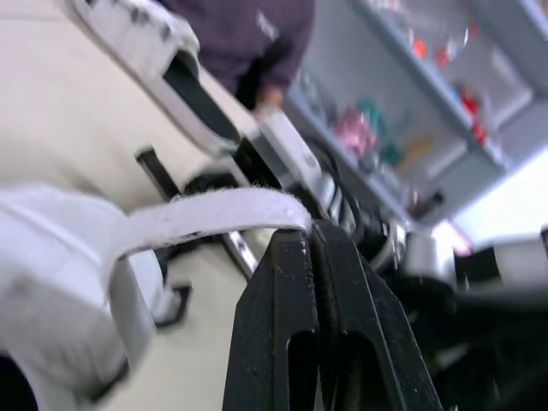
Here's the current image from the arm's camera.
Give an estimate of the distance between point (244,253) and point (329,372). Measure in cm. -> Approx. 16.2 cm
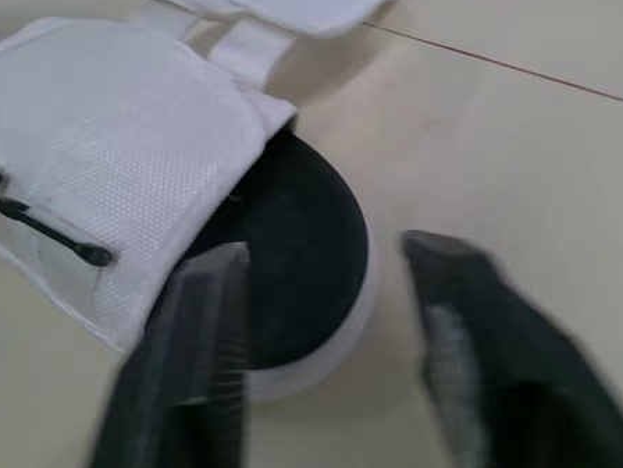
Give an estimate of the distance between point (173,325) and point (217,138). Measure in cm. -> Approx. 9.0 cm
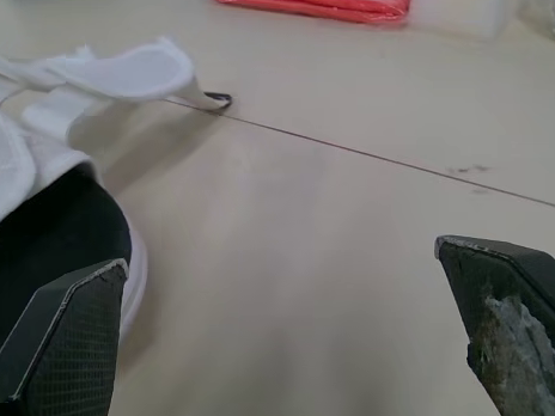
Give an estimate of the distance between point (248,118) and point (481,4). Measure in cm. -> Approx. 25.3 cm
